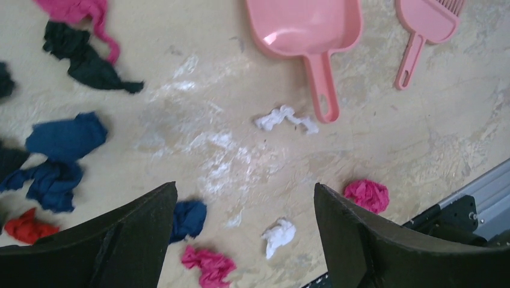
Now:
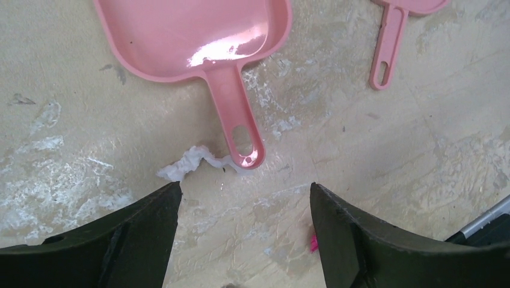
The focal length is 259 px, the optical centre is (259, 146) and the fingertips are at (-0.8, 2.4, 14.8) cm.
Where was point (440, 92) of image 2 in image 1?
[437, 99]
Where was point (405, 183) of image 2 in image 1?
[407, 160]
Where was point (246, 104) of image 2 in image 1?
[331, 80]
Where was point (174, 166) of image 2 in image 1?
[267, 118]
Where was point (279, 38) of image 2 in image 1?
[354, 40]
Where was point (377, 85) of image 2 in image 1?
[401, 86]
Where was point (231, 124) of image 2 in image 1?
[319, 92]
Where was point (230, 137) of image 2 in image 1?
[319, 100]
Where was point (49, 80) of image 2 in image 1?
[194, 39]
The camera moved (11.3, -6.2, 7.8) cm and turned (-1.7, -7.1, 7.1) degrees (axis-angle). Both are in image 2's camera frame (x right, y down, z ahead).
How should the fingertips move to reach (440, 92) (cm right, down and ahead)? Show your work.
In image 1: (437, 99)
Lens distortion: small
Corrected for the turn = (437, 99) rotated by (1.7, 7.1, -7.1) degrees = (482, 60)
Parallax in x = 482 - 440 = 42 px
Pixels from centre = 482 - 259 = 223 px
Depth = (focal length * move right - pixels from centre * move ahead) / parallax = (259 * 11.3 - 223 * 7.8) / 42 = (2926.7 - 1739.4) / 42 = 1187.3 / 42 = 28.3 cm
Right of the camera ≈ 20.1 cm
Down from the camera ≈ -5.9 cm
Offset = (right, down, depth) - fingertips = (20.1, -5.9, 28.3) - (-0.8, 2.4, 14.8) = (20.9, -8.3, 13.5) cm
If I closed now, would that point be between the fingertips? no
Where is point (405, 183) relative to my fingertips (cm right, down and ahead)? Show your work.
In image 1: (407, 160)
Lens distortion: small
Corrected for the turn = (407, 160) rotated by (1.7, 7.1, -7.1) degrees = (453, 131)
Parallax in y = 131 - 183 = -52 px
Pixels from centre = 131 - 146 = -15 px
Depth = (focal length * move down - pixels from centre * move ahead) / parallax = (259 * (-6.2) - (-15) * 7.8) / (-52) = (-1605.8 - (-117)) / (-52) = -1488.8 / (-52) = 28.6 cm
Right of the camera = (x - centre x) * depth / focal length = (405 - 259) * 28.6 / 259 = 16.1 cm
Down from the camera = (y - centre y) * depth / focal length = (183 - 146) * 28.6 / 259 = 4.1 cm
Offset = (right, down, depth) - fingertips = (16.1, 4.1, 28.6) - (-0.8, 2.4, 14.8) = (16.9, 1.7, 13.8) cm
If I closed now, would that point be between the fingertips? no
